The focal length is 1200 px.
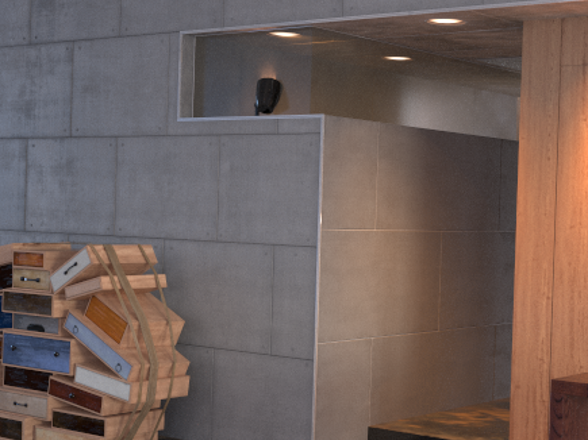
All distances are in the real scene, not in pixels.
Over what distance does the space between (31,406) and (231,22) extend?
278 centimetres

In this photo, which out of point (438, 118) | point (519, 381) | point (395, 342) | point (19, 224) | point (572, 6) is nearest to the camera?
point (572, 6)

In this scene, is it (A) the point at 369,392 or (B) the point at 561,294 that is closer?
(B) the point at 561,294

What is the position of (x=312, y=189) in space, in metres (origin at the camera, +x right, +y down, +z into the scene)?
(0.12, -0.19, 7.39)

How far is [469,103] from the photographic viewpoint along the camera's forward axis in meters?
8.90

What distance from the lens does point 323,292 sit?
7.40m

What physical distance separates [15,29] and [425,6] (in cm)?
379

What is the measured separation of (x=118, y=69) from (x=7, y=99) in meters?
1.26

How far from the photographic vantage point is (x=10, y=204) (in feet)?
30.8

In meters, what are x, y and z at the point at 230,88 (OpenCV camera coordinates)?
(-0.41, -0.87, 8.01)

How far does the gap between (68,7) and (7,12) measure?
2.35 ft

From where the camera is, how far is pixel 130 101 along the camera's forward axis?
8505 millimetres

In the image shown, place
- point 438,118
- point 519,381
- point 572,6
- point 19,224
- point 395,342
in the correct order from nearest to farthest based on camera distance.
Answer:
1. point 572,6
2. point 519,381
3. point 395,342
4. point 438,118
5. point 19,224

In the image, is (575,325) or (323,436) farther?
(323,436)

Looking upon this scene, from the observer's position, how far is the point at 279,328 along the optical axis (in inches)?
297

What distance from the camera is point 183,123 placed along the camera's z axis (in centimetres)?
815

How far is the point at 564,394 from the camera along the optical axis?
14.0 ft

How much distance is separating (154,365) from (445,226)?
227cm

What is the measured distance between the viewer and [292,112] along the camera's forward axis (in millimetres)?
7650

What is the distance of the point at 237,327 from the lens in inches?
307

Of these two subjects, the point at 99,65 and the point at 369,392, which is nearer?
the point at 369,392

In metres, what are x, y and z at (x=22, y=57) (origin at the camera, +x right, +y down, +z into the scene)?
(-2.01, -1.22, 9.31)

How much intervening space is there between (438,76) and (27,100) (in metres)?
3.08
